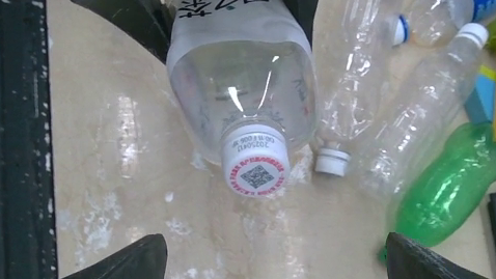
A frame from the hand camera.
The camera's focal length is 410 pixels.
Query: Seen from the wrist camera, if a straight sideways move brings the gripper against the white bottle cap at 474,32, which side of the white bottle cap at 474,32, left or right, stays untouched?
Result: Right
Query: If you stood where the camera is, facing the same way, which way, left or right, would you turn your head to look straight at the green bottle at 447,193?
Result: Right
Query: Going by the picture, should the white bottle cap at 474,32 be shifted right or left to make it less off-centre?
Result: Left
